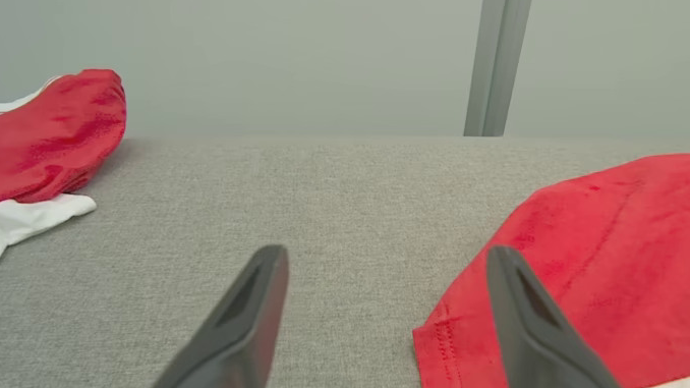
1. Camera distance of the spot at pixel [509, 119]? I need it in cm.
74.7
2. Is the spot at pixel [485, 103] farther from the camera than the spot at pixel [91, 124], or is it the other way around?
spot at pixel [485, 103]
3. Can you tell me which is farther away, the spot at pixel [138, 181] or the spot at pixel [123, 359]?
spot at pixel [138, 181]
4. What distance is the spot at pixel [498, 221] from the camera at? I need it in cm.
33.0
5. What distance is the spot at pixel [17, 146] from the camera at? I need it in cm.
34.4
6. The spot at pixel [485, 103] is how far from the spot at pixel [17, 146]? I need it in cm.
58.5
